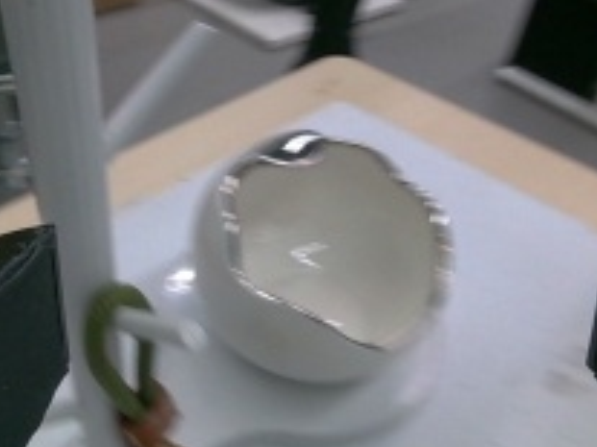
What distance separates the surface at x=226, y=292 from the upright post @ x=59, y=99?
About 15.5 centimeters
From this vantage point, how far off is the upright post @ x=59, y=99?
About 14.8 centimeters
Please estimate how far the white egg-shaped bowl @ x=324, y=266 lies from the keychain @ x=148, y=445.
About 15.8 centimeters
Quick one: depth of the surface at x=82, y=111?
About 15.3 centimeters
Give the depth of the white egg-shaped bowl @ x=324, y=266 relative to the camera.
About 36.8 centimeters
